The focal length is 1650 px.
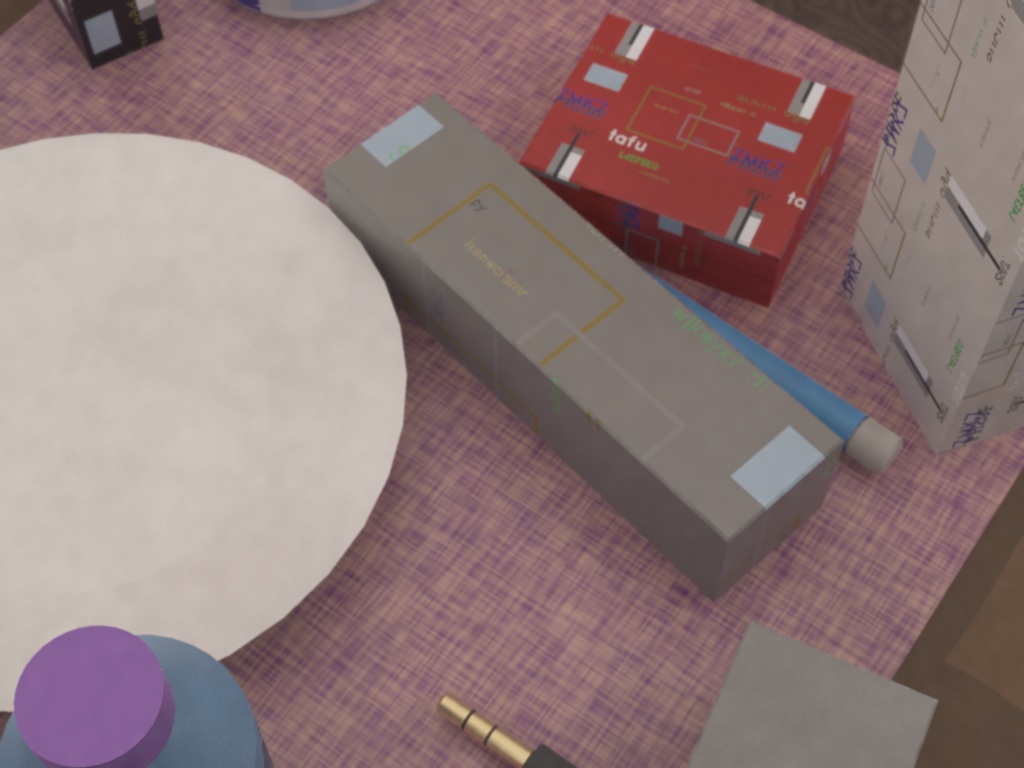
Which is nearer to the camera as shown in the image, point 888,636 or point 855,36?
point 888,636

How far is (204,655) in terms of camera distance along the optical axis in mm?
374

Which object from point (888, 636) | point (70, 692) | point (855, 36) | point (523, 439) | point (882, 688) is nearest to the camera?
point (70, 692)

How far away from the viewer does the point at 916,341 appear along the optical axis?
1.591 feet

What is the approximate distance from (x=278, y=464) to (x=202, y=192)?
0.324 feet

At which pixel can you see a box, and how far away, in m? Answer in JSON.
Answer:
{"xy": [584, 346], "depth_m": 0.470}

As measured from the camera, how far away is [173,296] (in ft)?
1.72

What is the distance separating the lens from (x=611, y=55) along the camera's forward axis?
543 millimetres

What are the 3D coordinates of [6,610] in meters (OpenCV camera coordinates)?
(-0.142, 0.064, 0.465)

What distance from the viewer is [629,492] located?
1.544ft

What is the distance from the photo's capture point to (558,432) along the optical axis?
1.591 feet

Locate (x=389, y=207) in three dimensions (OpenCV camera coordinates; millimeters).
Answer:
(-37, -53, 496)

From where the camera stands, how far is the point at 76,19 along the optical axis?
0.56m

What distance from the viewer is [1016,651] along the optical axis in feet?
1.52

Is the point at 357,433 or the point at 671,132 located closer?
the point at 357,433

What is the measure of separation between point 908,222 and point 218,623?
0.22 m

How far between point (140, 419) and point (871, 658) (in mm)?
227

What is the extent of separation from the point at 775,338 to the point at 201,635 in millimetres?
200
